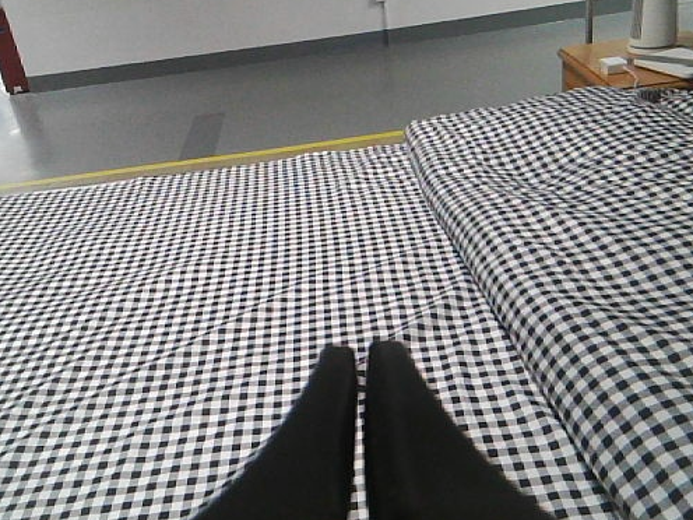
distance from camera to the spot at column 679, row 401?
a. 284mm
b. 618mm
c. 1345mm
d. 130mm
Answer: b
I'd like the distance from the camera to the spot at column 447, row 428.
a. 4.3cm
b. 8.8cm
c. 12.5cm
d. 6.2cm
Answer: b
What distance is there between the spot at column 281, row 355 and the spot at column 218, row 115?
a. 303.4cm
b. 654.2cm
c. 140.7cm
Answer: a
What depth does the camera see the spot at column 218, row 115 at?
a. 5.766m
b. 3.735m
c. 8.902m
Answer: b
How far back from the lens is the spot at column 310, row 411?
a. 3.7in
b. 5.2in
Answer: a
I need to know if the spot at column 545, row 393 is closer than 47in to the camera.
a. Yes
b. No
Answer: a
